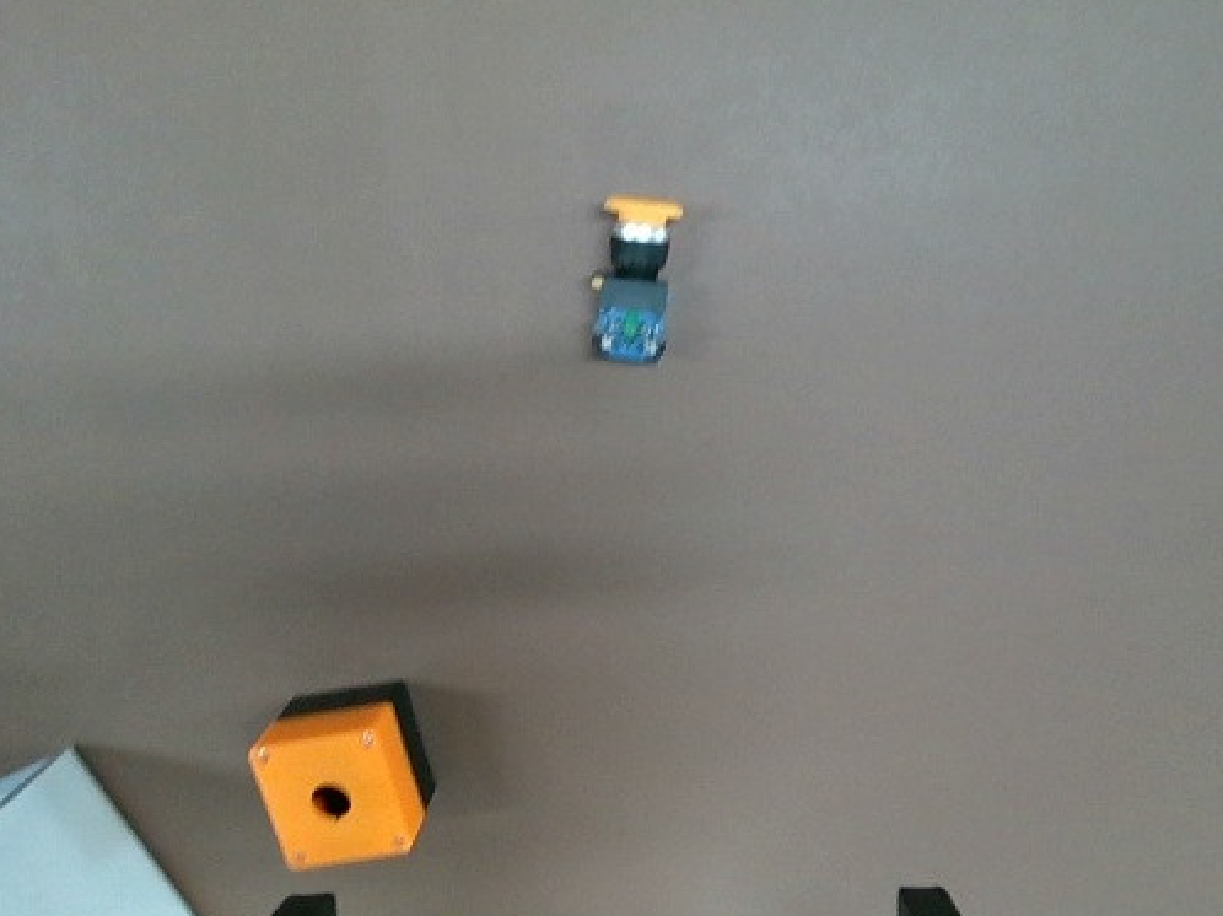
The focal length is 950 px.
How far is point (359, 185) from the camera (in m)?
0.474
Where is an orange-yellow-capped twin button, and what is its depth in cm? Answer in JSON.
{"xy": [345, 779], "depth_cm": 51.4}
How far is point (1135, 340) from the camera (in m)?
0.501
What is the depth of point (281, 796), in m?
0.518
